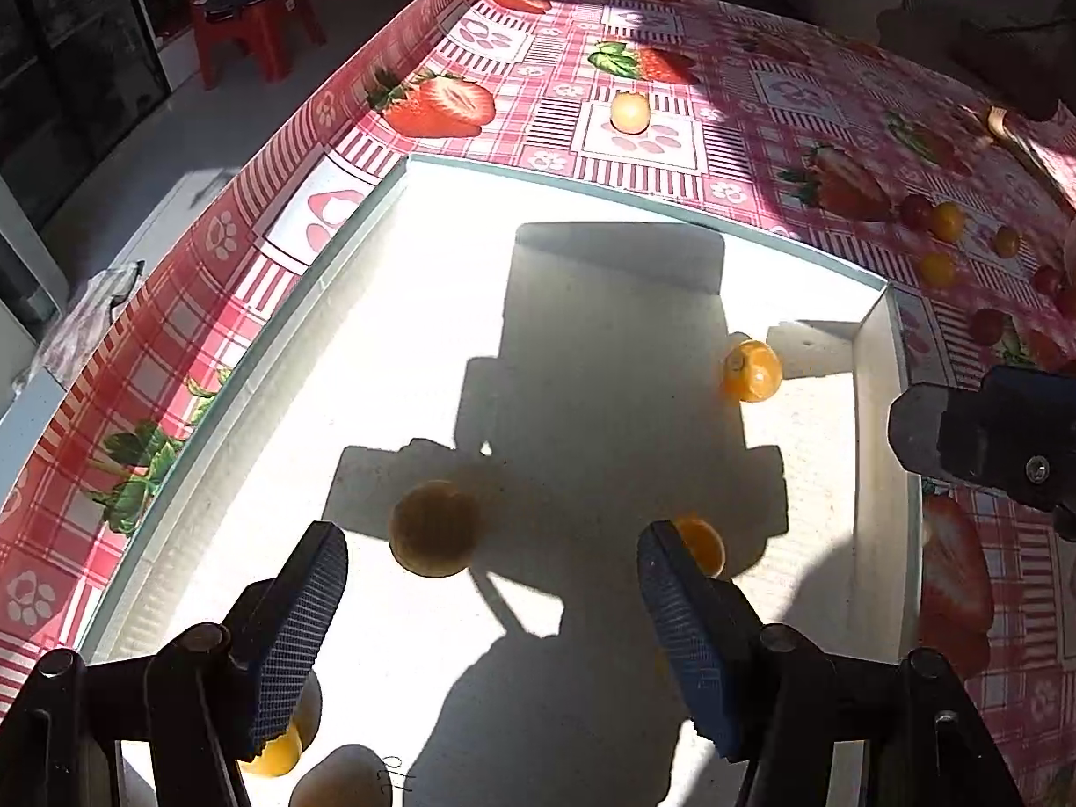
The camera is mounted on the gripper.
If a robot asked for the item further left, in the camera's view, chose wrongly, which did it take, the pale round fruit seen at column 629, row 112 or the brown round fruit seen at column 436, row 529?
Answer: the pale round fruit
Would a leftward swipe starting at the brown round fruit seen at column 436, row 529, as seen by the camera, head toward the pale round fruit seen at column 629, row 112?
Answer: no
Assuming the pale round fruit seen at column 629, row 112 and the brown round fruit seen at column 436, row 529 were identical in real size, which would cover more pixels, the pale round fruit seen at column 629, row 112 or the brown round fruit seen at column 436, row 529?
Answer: the brown round fruit
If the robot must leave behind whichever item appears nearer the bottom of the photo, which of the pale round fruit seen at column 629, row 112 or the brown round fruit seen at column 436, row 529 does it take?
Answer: the pale round fruit
